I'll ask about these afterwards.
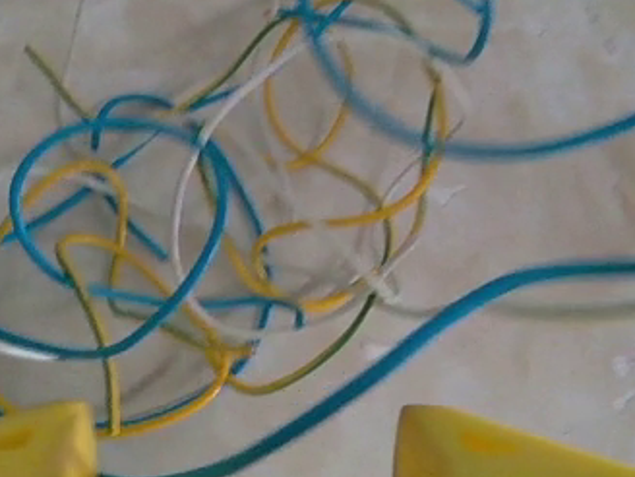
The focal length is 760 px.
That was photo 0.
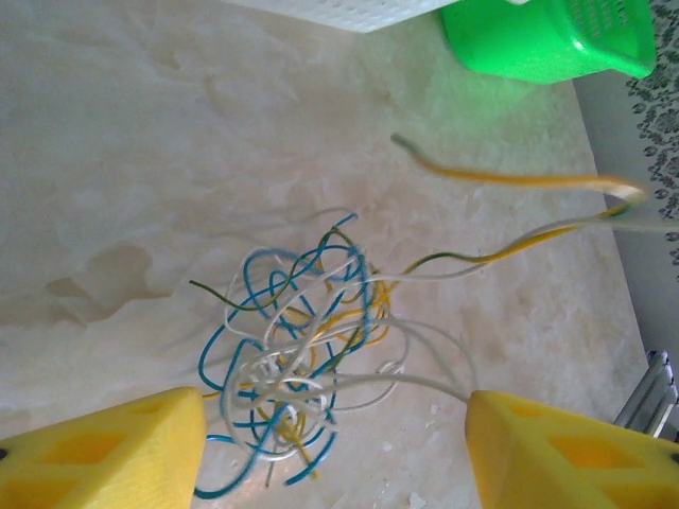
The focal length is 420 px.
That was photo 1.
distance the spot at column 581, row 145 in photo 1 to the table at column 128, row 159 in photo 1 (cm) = 54
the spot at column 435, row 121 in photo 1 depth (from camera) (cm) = 33
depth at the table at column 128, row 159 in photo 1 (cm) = 18
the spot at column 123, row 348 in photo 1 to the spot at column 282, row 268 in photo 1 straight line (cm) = 8
